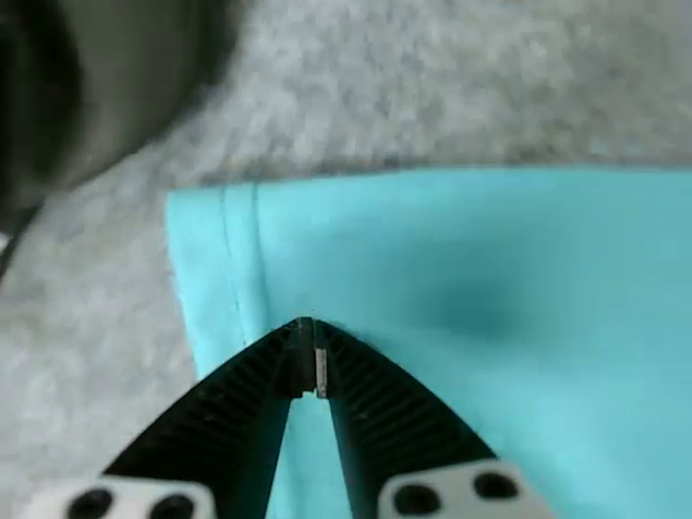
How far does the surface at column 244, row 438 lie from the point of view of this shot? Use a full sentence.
The range from the camera to the surface at column 244, row 438 is 3.5 inches.
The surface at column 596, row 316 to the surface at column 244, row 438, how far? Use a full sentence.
The surface at column 596, row 316 and the surface at column 244, row 438 are 3.3 inches apart.
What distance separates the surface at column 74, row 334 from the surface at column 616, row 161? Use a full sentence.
Going straight from the surface at column 74, row 334 to the surface at column 616, row 161 covers 5.3 inches.
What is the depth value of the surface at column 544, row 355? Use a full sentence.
The image puts the surface at column 544, row 355 at a depth of 4.8 inches.
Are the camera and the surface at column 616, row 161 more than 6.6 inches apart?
no
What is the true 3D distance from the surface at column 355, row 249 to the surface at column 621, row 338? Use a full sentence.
Measured in 3D, the distance from the surface at column 355, row 249 to the surface at column 621, row 338 is 2.7 inches.
